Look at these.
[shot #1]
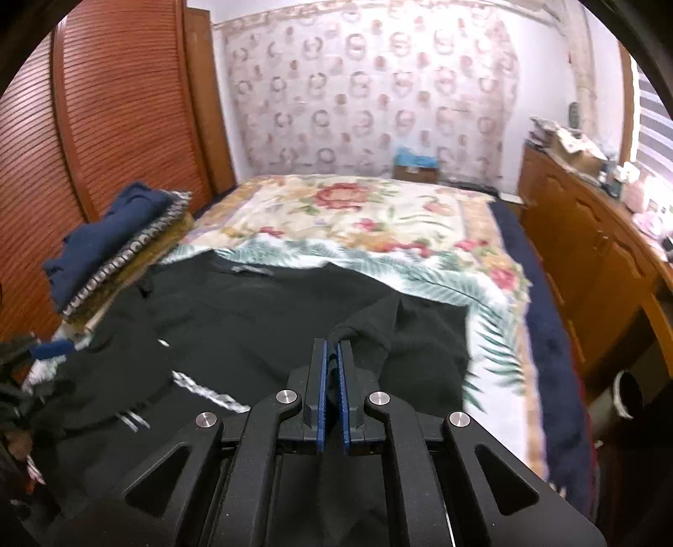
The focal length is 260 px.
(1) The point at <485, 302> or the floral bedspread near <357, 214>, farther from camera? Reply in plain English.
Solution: In terms of distance to the camera, between the point at <485, 302> and the floral bedspread near <357, 214> the larger belongs to the floral bedspread near <357, 214>.
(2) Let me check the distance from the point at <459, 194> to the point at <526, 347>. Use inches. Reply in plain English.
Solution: Between the point at <459, 194> and the point at <526, 347>, the distance is 35.6 in.
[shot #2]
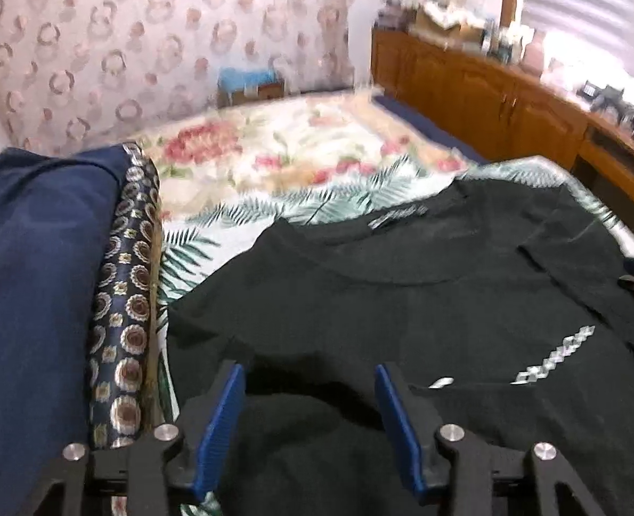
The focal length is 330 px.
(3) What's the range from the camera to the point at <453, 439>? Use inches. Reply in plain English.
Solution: The point at <453, 439> sits 2.6 in from the camera.
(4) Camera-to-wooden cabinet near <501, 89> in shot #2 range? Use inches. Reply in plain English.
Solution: The wooden cabinet near <501, 89> in shot #2 appears at a camera distance of 45.4 in.
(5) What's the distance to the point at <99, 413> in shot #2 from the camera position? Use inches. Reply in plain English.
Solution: The depth of the point at <99, 413> in shot #2 is 4.0 in.
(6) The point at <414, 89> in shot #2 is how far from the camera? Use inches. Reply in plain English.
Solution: Looking through the camera, the point at <414, 89> in shot #2 is about 66.9 in away.
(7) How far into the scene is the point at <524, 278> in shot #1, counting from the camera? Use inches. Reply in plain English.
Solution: The distance between the lens and the point at <524, 278> in shot #1 is 25.2 in.
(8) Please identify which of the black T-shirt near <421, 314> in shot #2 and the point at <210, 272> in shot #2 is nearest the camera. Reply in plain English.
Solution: Comparing the black T-shirt near <421, 314> in shot #2 with the point at <210, 272> in shot #2, the nearer to the camera is the black T-shirt near <421, 314> in shot #2.
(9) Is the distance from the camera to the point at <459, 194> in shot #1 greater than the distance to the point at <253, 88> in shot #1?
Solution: no
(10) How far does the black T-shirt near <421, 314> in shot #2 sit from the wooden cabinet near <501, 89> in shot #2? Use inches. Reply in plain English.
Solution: A string stretched from the wooden cabinet near <501, 89> in shot #2 to the black T-shirt near <421, 314> in shot #2 would measure 57.1 in.
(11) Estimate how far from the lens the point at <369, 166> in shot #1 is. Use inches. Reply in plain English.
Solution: The point at <369, 166> in shot #1 has a depth from the camera of 73.4 in.
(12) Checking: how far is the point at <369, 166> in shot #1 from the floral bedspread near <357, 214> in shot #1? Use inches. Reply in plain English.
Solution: distance from the point at <369, 166> in shot #1 to the floral bedspread near <357, 214> in shot #1 is roughly 42.2 in
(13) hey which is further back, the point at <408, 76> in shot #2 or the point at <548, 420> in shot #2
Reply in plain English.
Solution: As for the point at <408, 76> in shot #2 and the point at <548, 420> in shot #2, the farther away is the point at <408, 76> in shot #2.
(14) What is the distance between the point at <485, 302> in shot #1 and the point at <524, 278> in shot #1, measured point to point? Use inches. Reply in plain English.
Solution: The distance from the point at <485, 302> in shot #1 to the point at <524, 278> in shot #1 is 22.7 in.
